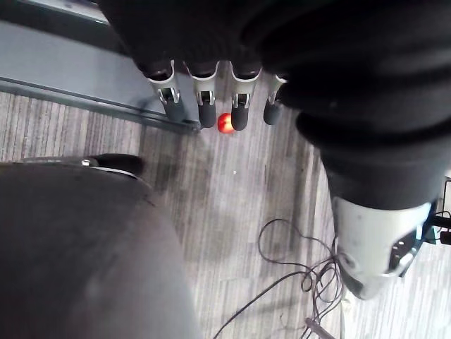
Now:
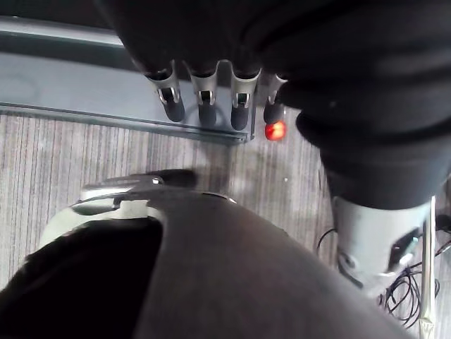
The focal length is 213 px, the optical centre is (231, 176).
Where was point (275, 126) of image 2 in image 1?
[226, 119]
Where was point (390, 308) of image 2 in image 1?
[319, 291]
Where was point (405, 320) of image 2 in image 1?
[330, 302]
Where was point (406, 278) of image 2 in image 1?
[333, 265]
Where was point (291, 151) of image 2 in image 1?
[241, 145]
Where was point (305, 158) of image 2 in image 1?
[254, 153]
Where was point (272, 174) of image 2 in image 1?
[222, 166]
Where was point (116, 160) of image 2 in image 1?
[47, 138]
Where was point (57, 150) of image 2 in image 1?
out of view
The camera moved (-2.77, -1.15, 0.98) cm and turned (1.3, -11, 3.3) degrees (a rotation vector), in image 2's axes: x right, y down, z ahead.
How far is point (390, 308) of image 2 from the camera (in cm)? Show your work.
In image 1: (319, 291)
Lens distortion: small
With the camera's turn undone = (319, 291) rotated by (-1.3, 11, -3.3) degrees = (381, 303)
Parallax in x = 381 − 390 = -9 px, too small to triangulate
Depth ≈ 72.2 cm
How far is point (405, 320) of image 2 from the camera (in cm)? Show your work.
In image 1: (330, 302)
Lens distortion: small
With the camera's turn undone = (330, 302) rotated by (-1.3, 11, -3.3) degrees = (396, 317)
Parallax in x = 396 − 405 = -9 px, too small to triangulate
Depth ≈ 73.3 cm
